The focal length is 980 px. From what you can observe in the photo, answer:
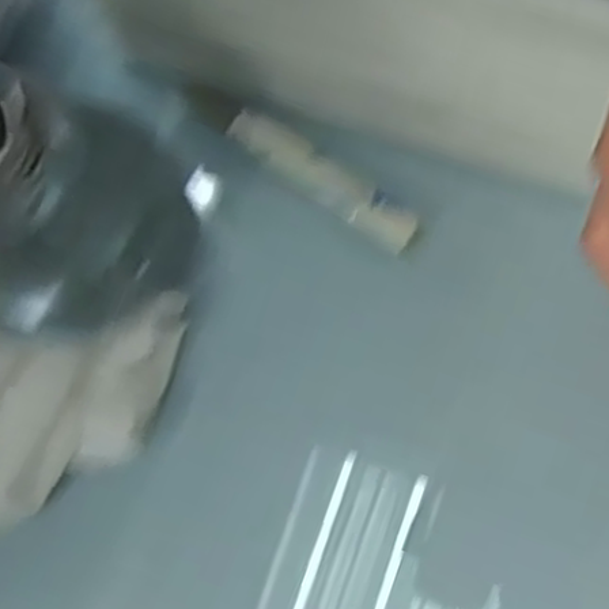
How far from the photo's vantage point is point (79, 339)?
0.327 m

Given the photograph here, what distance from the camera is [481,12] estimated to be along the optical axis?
0.819ft

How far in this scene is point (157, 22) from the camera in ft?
1.118

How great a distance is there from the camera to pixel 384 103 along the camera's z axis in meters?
0.325

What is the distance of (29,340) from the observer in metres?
0.321

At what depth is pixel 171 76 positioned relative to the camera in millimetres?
367

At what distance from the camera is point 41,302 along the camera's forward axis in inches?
12.87

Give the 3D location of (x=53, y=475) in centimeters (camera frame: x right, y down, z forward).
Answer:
(-7.8, 5.4, 32.2)

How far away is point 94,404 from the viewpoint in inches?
12.79

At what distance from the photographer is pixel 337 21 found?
11.09 inches
